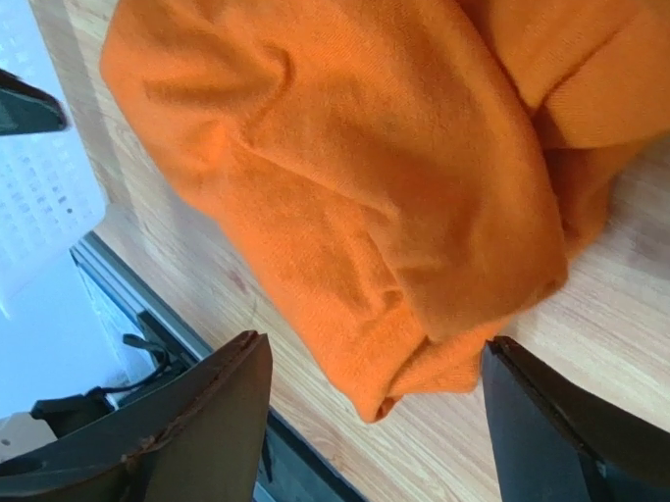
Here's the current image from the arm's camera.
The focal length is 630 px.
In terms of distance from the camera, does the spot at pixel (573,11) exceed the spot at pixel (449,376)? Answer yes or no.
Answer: No
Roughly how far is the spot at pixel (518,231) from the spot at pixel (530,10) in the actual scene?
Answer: 4.4 centimeters
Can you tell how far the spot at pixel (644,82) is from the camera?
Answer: 10.5 centimeters
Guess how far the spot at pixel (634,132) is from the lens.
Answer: 11.1 centimeters
